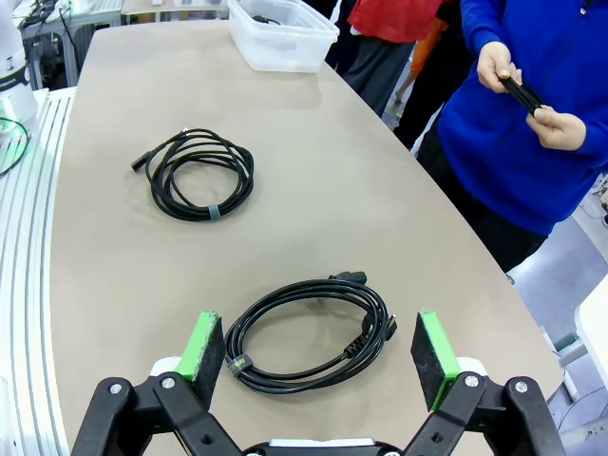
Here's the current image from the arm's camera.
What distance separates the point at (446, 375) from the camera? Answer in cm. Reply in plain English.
Close to 10.2 cm.

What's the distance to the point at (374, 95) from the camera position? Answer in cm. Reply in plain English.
Its depth is about 181.6 cm.

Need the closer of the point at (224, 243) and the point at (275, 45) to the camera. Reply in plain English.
That would be the point at (224, 243).

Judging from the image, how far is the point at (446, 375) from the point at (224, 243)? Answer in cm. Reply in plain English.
Looks like 32.8 cm.

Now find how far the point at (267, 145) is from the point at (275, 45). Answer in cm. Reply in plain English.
Around 27.9 cm, point to point.

